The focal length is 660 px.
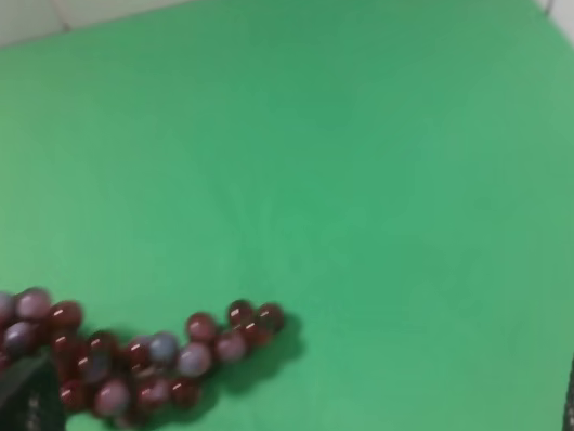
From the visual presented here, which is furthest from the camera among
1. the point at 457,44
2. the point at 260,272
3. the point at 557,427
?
the point at 457,44

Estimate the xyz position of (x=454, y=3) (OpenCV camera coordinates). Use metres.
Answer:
(0.146, -0.185, 0.579)

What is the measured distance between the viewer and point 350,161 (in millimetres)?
469

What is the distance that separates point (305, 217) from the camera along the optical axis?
1.447 feet

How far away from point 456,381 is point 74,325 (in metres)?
0.22

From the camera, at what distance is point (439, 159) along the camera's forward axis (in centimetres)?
45.7

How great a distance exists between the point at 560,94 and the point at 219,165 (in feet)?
0.83

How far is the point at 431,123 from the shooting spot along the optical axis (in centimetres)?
48.2

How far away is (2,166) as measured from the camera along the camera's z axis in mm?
517

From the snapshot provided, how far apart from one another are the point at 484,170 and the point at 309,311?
0.16 metres

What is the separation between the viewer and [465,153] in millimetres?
457

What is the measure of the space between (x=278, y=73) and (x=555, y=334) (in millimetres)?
306

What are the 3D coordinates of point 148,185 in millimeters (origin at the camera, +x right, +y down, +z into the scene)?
(-101, -22, 485)

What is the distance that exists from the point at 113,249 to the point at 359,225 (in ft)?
0.55

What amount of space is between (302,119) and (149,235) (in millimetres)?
148

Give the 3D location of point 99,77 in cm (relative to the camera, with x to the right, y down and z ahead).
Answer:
(-16.4, -12.1, 58.0)

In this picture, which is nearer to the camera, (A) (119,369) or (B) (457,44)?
(A) (119,369)

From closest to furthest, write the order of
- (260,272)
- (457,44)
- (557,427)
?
1. (557,427)
2. (260,272)
3. (457,44)

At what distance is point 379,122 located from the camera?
0.49 m

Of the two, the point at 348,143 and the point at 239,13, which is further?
the point at 239,13

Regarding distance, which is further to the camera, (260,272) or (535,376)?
(260,272)

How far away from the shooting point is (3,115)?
0.56 meters

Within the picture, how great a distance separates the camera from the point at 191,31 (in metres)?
0.61
